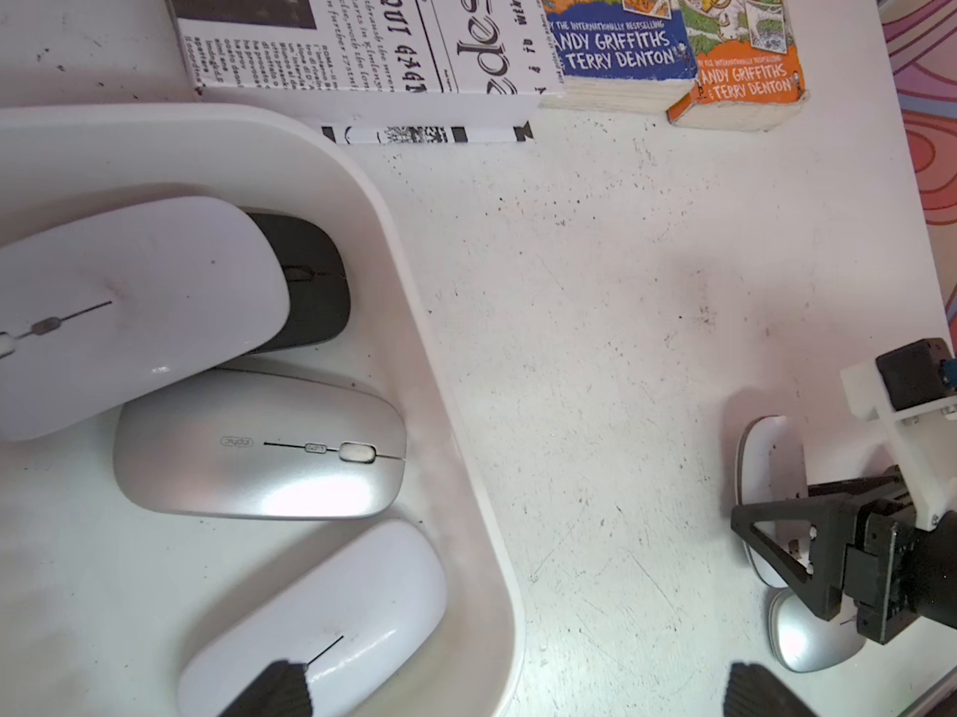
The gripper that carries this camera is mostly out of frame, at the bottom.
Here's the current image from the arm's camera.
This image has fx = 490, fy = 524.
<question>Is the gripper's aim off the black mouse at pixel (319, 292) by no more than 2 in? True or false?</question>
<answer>False.</answer>
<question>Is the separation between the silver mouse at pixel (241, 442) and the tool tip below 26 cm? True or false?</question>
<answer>True.</answer>
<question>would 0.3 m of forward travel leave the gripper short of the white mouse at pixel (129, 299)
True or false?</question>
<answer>False.</answer>
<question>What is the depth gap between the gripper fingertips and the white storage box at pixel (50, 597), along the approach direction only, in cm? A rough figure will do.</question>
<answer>Approximately 7 cm.</answer>
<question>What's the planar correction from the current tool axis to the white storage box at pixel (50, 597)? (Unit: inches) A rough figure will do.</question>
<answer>7 in to the left, 2 in down.</answer>
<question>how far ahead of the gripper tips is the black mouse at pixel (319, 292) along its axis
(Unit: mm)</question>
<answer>Approximately 163 mm.</answer>
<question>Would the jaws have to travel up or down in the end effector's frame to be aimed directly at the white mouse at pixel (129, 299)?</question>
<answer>Up.</answer>
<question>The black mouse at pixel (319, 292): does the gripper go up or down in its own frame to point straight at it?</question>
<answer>Up.</answer>
